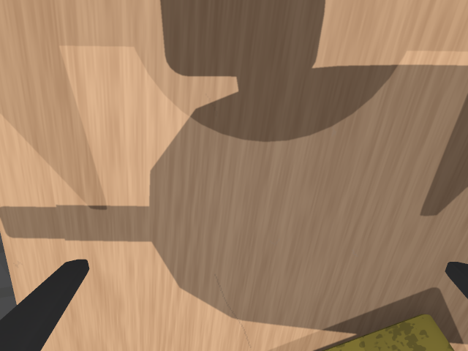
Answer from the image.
Lining my fingers up with the point at column 159, row 341 takes a sideways move of 42 millimeters left.
To line up with the point at column 164, row 344, the gripper must shift left.
Measured left/right from the fingertips, the point at column 42, row 77 sits 65 millimeters left.
Ignoring sideways offset, the point at column 42, row 77 is ahead of the fingertips along the gripper's pointing direction by 20 millimeters.
